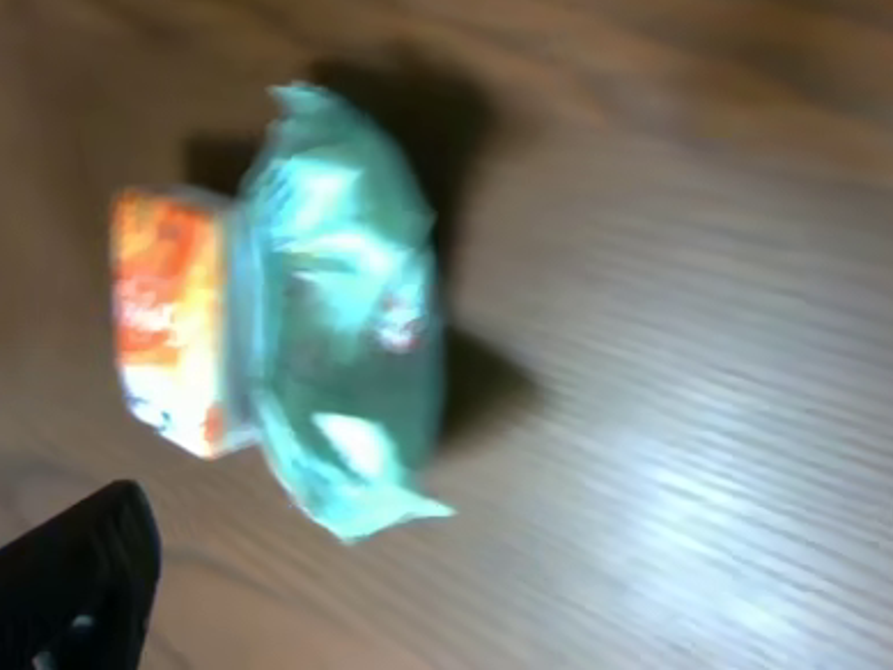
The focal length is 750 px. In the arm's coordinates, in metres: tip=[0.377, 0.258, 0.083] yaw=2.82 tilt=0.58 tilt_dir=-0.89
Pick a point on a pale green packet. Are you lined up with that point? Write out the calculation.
Pale green packet: pixel (340, 368)
Spot straight below the gripper: (695, 358)
Gap right in the picture ≈ -0.079 m
Gap up in the picture ≈ -0.006 m
Picture right, in the arm's axes = (cos(yaw), sin(yaw)) = (cos(2.82), sin(2.82)) = (-0.949, 0.316)
Picture up, in the arm's axes = (-sin(yaw), cos(yaw)) = (-0.316, -0.949)
Move = gap right × picture right + gap up × picture up = -0.079 × (-0.949, 0.316) + (-0.006) × (-0.316, -0.949) = (0.077, -0.019) m
Goal = tip + move = (0.377, 0.258) + (0.077, -0.019) = (0.454, 0.239) m
Distance to move = √(0.077² + (-0.019)²) = 0.079 m
Lined up (within 0.02 m)? 0.079 ≥ 0.02, so no
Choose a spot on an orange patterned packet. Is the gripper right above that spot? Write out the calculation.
Orange patterned packet: pixel (168, 226)
Spot straight below the gripper: (695, 358)
Gap right in the picture ≈ -0.144 m
Gap up in the picture ≈ 0.026 m
Picture right, in the arm's axes = (cos(yaw), sin(yaw)) = (cos(2.82), sin(2.82)) = (-0.949, 0.316)
Picture up, in the arm's axes = (-sin(yaw), cos(yaw)) = (-0.316, -0.949)
Move = gap right × picture right + gap up × picture up = -0.144 × (-0.949, 0.316) + 0.026 × (-0.316, -0.949) = (0.128, -0.070) m
Goal = tip + move = (0.377, 0.258) + (0.128, -0.070) = (0.505, 0.188) m
Distance to move = √(0.128² + (-0.070)²) = 0.146 m
Lined up (within 0.02 m)? 0.146 ≥ 0.02, so no
